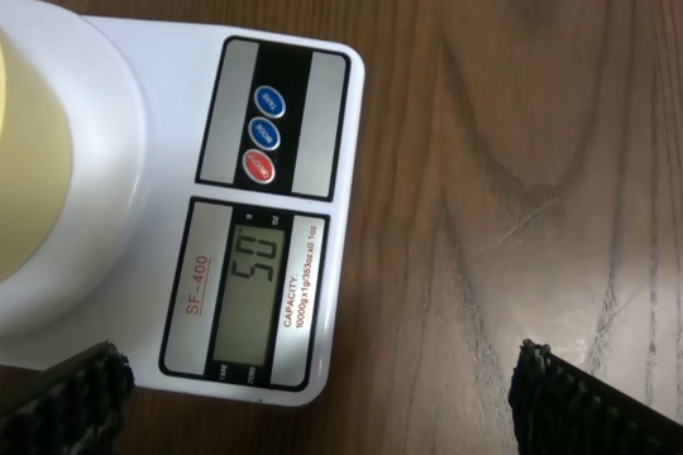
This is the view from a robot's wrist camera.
which closer to hand, the grey display seen at (258, 245) or the pale yellow bowl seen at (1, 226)	The grey display.
the white scale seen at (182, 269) lateral side vs the fingertips	Left.
forward gap from the gripper tips along the gripper's axis to the white scale	6 cm.
